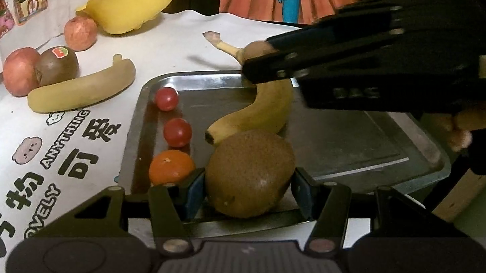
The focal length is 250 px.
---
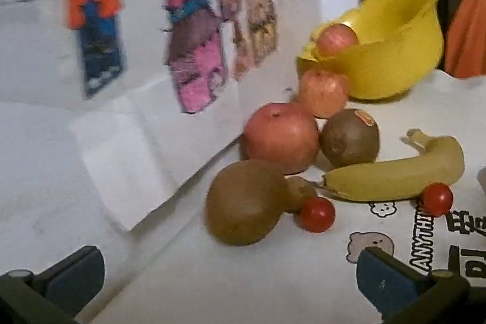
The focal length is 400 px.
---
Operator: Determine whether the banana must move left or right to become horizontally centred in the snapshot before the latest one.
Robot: Right
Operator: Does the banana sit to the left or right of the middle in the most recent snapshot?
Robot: Right
